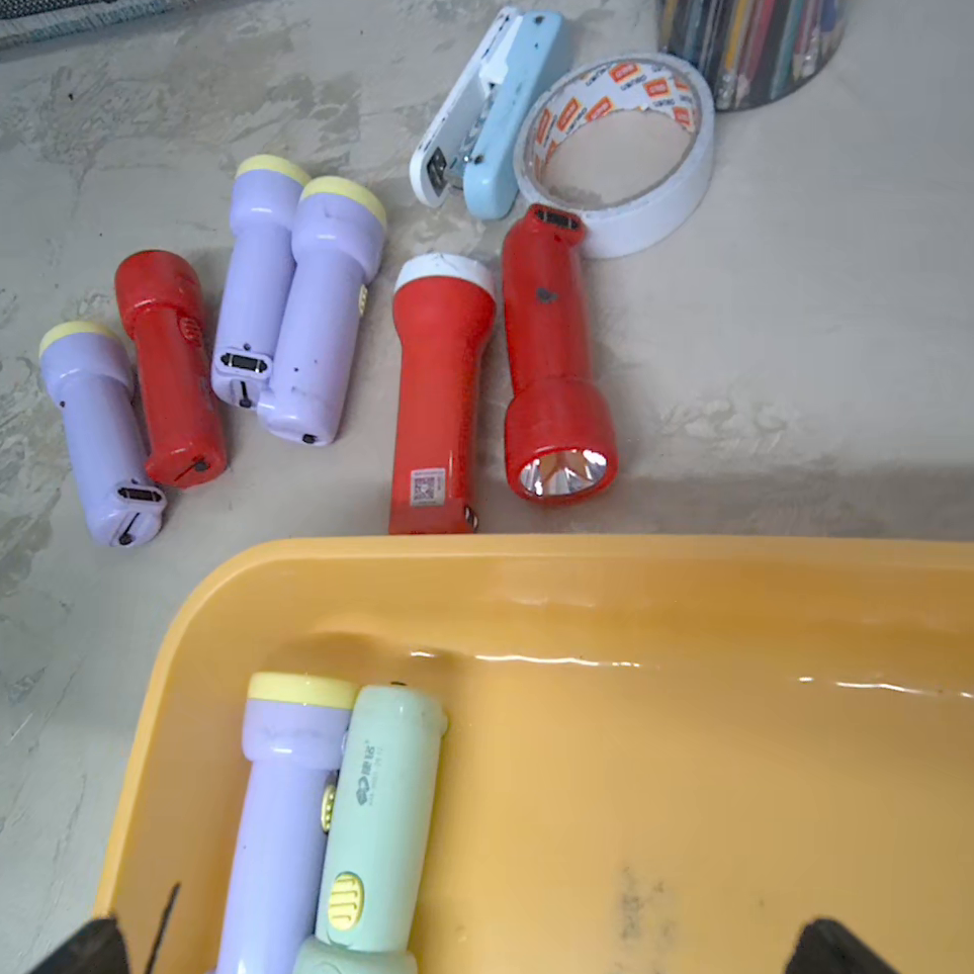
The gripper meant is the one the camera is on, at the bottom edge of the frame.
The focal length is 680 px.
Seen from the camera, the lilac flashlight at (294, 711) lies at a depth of 26 centimetres.
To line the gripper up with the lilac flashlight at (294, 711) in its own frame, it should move 7 centimetres left and 7 centimetres down.
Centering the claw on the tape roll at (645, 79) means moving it 9 centimetres right and 14 centimetres up.
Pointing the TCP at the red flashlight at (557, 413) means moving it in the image up.
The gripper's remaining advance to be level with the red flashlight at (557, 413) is 21 centimetres.
